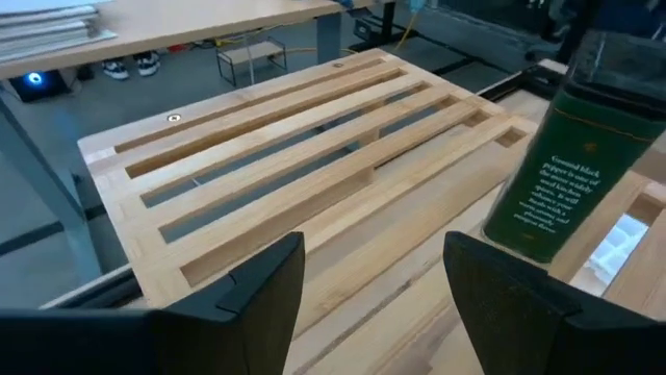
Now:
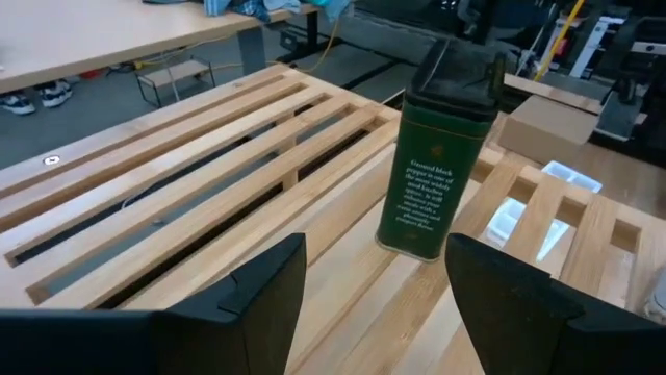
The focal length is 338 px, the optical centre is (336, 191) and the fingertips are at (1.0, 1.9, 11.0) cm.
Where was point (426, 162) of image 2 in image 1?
[570, 160]
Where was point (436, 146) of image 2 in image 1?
[589, 143]
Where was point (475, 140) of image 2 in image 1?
[639, 140]
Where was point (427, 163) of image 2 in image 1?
[571, 160]
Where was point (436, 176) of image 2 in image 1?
[578, 176]
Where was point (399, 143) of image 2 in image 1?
[540, 136]
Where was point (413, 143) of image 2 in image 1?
[560, 137]
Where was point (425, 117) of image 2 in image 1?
[584, 110]
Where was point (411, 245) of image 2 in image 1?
[525, 245]
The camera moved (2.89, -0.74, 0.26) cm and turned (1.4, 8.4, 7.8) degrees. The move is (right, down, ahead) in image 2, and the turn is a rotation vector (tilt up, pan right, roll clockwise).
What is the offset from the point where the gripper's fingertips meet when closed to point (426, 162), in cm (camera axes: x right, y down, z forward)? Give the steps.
Match in image 1: (570, 160)
Lens distortion: small
Corrected for the turn = (570, 160) rotated by (-1.4, -8.4, -7.8) degrees = (498, 145)
Disparity in x = 498 - 426 = 72 px
Pixels from centre = 498 - 336 = 162 px
Depth = (focal length · move right - pixels from centre · move ahead) / disparity = (338 · 2.89 - 162 · 0.26) / 72 = (976.82 - 42.12) / 72 = 934.7 / 72 = 13.0 cm
Right of the camera = (x - centre x) · depth / focal length = (426 - 336) · 13.0 / 338 = 3.5 cm
Down from the camera = (y - centre y) · depth / focal length = (162 - 191) · 13.0 / 338 = -1.1 cm
From the fingertips = (right, down, depth) - fingertips = (3.5, -1.1, 13.0) - (1.0, 1.9, 11.0) = (2.5, -3.0, 2.0) cm
Between the fingers? no
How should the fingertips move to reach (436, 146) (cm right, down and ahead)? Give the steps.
Match in image 1: (589, 143)
Lens distortion: small
Corrected for the turn = (589, 143) rotated by (-1.4, -8.4, -7.8) degrees = (511, 128)
Disparity in x = 511 - 436 = 75 px
Pixels from centre = 511 - 336 = 175 px
Depth = (focal length · move right - pixels from centre · move ahead) / disparity = (338 · 2.89 - 175 · 0.26) / 75 = (976.82 - 45.5) / 75 = 931.32 / 75 = 12.4 cm
Right of the camera = (x - centre x) · depth / focal length = (436 - 336) · 12.4 / 338 = 3.7 cm
Down from the camera = (y - centre y) · depth / focal length = (146 - 191) · 12.4 / 338 = -1.7 cm
From the fingertips = (right, down, depth) - fingertips = (3.7, -1.7, 12.4) - (1.0, 1.9, 11.0) = (2.7, -3.6, 1.4) cm
Between the fingers? no
